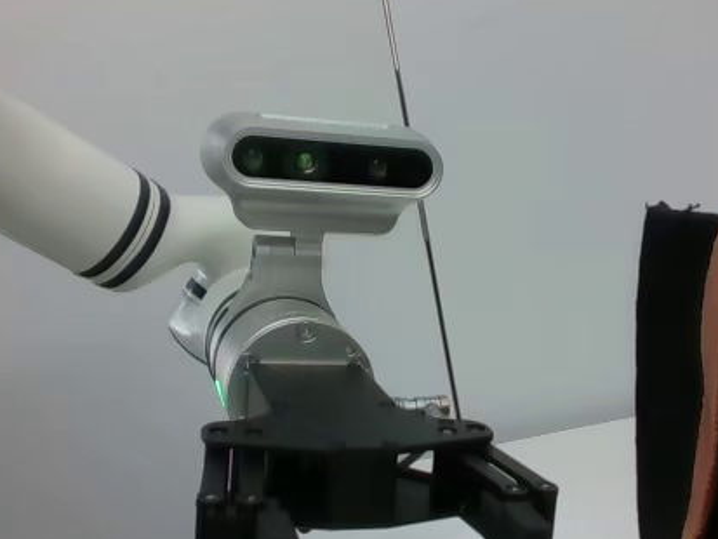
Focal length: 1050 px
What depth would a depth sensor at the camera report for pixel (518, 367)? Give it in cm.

83.4

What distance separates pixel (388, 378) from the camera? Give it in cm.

83.2

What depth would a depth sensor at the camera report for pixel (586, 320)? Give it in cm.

83.2

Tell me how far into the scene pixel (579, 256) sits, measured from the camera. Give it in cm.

82.7

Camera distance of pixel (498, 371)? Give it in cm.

83.4

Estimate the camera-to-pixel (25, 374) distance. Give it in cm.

82.8

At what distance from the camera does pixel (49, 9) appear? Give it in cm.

79.6

